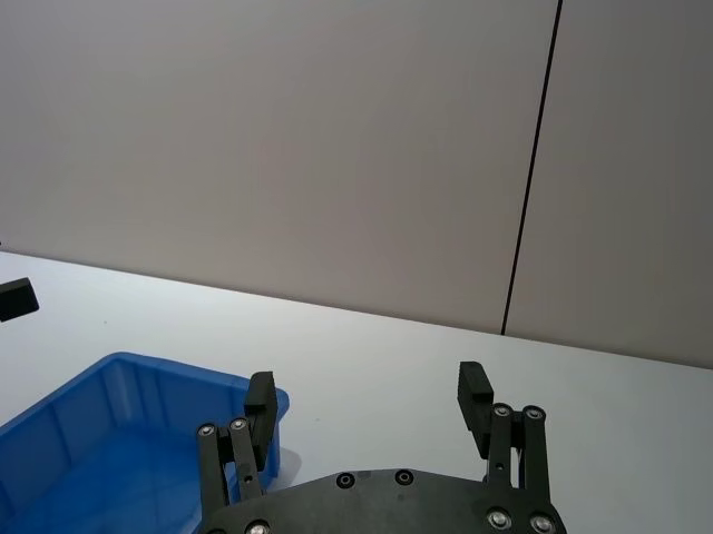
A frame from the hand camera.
<question>Distance of the surface at <426, 310> from the lens?
[A] 0.158 m
[B] 0.592 m
[C] 0.306 m</question>
<answer>B</answer>
<question>How far away from the viewer does the surface at <52, 267> sit?
[A] 0.713 m
[B] 1.460 m</question>
<answer>A</answer>
<question>Roughly how far is the surface at <476, 45> from the surface at <584, 77> in the actual scene?
[A] 0.114 m
[B] 0.192 m</question>
<answer>A</answer>
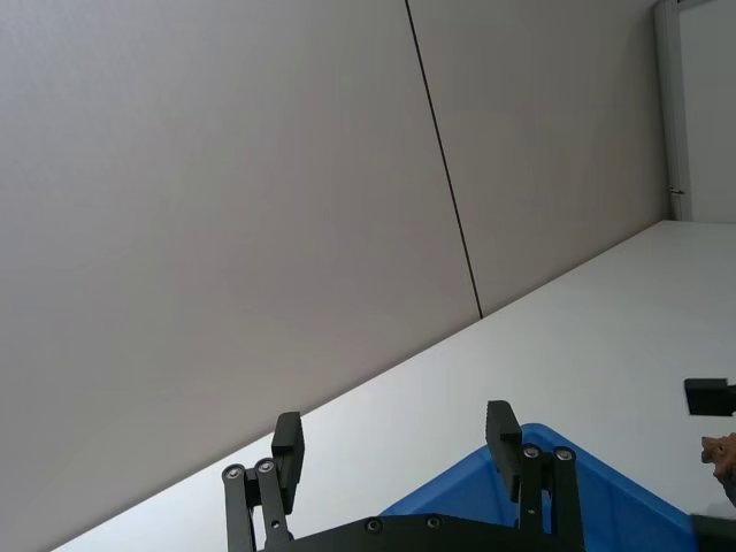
<question>Distance of the surface at <51, 119> from the lens?
[A] 0.399 m
[B] 0.669 m</question>
<answer>A</answer>
<question>How far away from the viewer does the surface at <392, 73> sit?
[A] 0.257 m
[B] 0.541 m</question>
<answer>B</answer>
<question>Roughly how far is the surface at <392, 73> from the surface at <649, 455> in the actual scene?
[A] 0.198 m
[B] 0.305 m
[C] 0.468 m
[D] 0.720 m</question>
<answer>C</answer>
